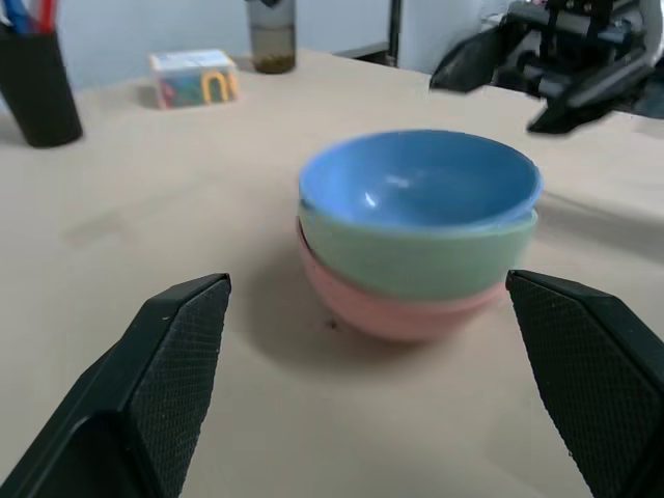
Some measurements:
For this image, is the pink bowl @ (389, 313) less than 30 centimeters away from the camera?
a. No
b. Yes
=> b.
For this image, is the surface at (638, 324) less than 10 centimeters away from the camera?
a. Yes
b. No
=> a.
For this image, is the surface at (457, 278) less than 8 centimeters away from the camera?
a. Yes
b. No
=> b.
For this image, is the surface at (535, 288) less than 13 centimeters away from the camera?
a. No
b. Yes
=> b.
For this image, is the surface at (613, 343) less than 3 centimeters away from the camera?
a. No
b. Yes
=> a.
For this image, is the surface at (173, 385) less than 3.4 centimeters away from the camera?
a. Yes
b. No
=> b.
